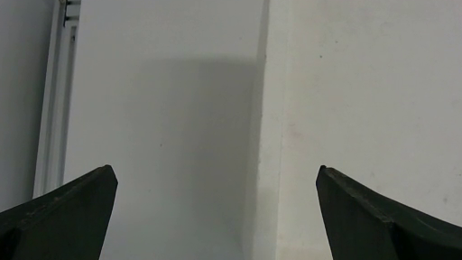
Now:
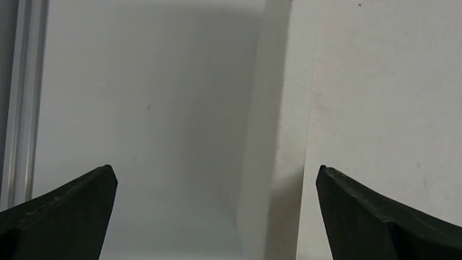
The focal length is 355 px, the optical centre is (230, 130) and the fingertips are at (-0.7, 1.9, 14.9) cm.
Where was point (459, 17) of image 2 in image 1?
[397, 63]
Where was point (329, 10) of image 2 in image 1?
[298, 61]
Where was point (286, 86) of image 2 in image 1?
[264, 118]
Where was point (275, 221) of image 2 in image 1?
[260, 217]
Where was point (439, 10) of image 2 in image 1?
[382, 58]
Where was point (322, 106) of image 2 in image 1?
[296, 133]
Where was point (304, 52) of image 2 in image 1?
[276, 93]
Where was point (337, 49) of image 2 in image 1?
[305, 89]
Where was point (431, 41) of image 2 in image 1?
[377, 81]
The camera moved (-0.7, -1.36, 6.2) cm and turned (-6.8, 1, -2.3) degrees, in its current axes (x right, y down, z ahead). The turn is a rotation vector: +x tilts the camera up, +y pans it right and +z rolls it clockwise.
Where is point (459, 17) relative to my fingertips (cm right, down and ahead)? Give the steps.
Same point in image 1: (397, 63)
Lens distortion: small
Corrected for the turn = (397, 63) rotated by (6.8, -1, 2.3) degrees = (398, 26)
Shift in x = 398 - 459 = -61 px
Pixels from centre = 398 - 230 = 168 px
Depth = (focal length * move right - pixels from centre * move ahead) / shift = (355 * (-0.7) - 168 * 6.2) / (-61) = (-248.5 - 1041.6) / (-61) = -1290.1 / (-61) = 21.1 cm
Right of the camera ~ 13.8 cm
Down from the camera ~ -6.8 cm
From the fingertips = (right, down, depth) - fingertips = (13.8, -6.8, 21.1) - (-0.7, 1.9, 14.9) = (14.5, -8.7, 6.2) cm
Between the fingers? no
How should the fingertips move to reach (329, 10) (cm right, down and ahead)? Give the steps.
Same point in image 1: (298, 61)
Lens distortion: small
Corrected for the turn = (298, 61) rotated by (6.8, -1, 2.3) degrees = (297, 19)
Shift in x = 297 - 329 = -32 px
Pixels from centre = 297 - 230 = 67 px
Depth = (focal length * move right - pixels from centre * move ahead) / shift = (355 * (-0.7) - 67 * 6.2) / (-32) = (-248.5 - 415.4) / (-32) = -663.9 / (-32) = 20.7 cm
Right of the camera = (x - centre x) * depth / focal length = (329 - 230) * 20.7 / 355 = 5.8 cm
Down from the camera = (y - centre y) * depth / focal length = (10 - 130) * 20.7 / 355 = -7.0 cm
From the fingertips = (right, down, depth) - fingertips = (5.8, -7.0, 20.7) - (-0.7, 1.9, 14.9) = (6.5, -8.9, 5.8) cm
Between the fingers? no
